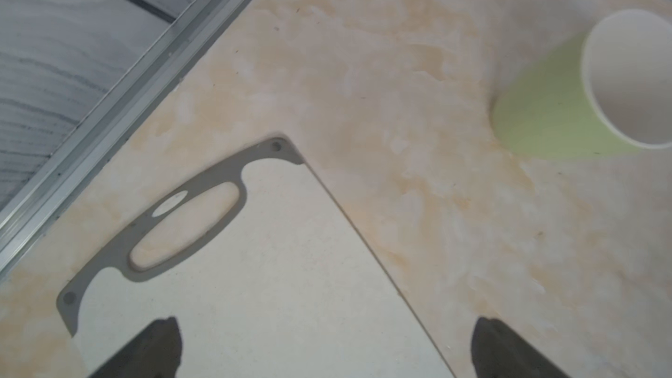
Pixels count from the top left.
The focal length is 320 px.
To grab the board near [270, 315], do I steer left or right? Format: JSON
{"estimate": "left"}
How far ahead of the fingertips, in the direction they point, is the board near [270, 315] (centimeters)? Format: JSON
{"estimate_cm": 9.5}
